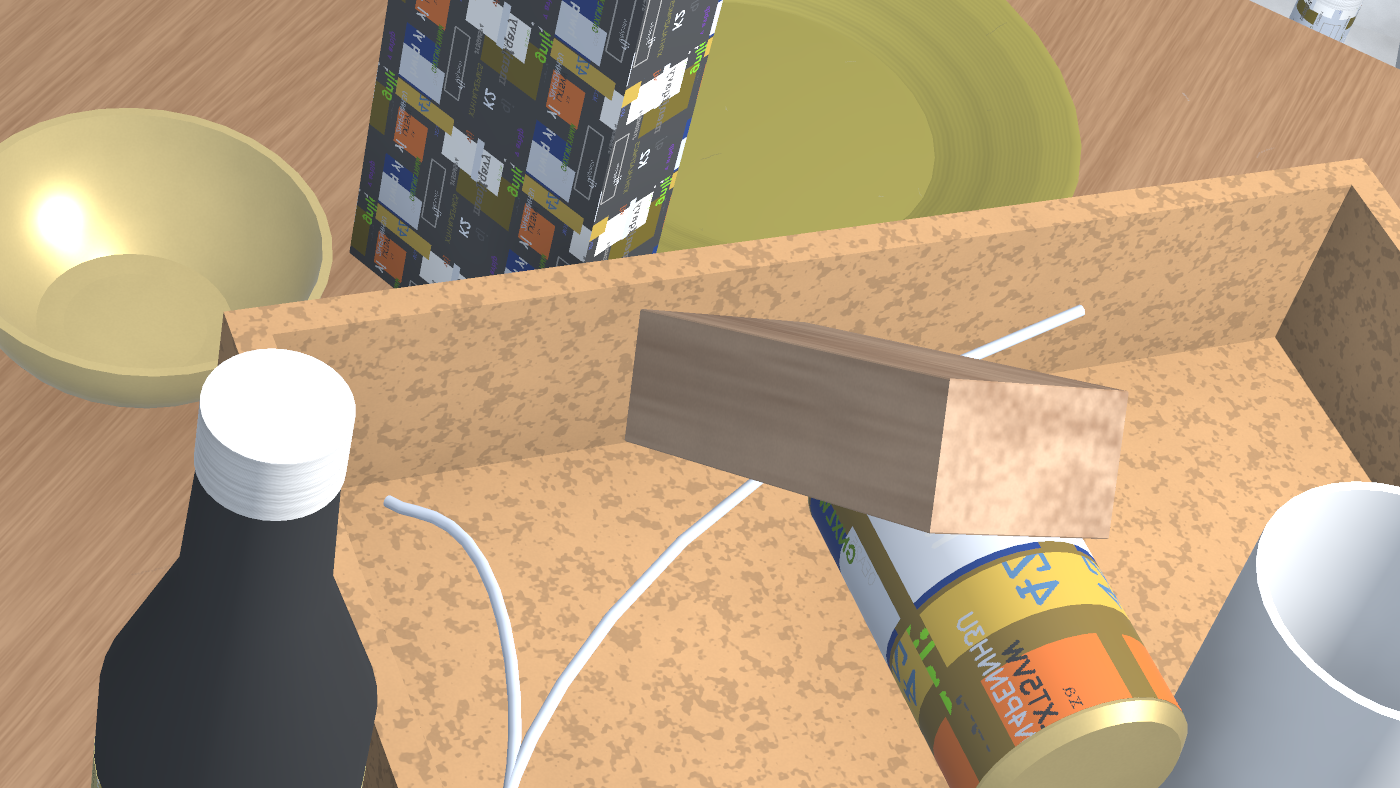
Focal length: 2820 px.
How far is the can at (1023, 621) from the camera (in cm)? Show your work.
Real size ≈ 6.4 cm
Endpoints: (898, 685), (1105, 580)
Size in pixels = √((1105 − 898)² + (685 − 580)²) = 232 px
Depth = focal length × real size / size in pixels = 2820 × 6.4 / 232 = 77.8 cm
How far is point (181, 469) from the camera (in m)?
0.830
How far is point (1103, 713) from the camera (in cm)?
74.6
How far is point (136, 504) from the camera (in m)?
0.818
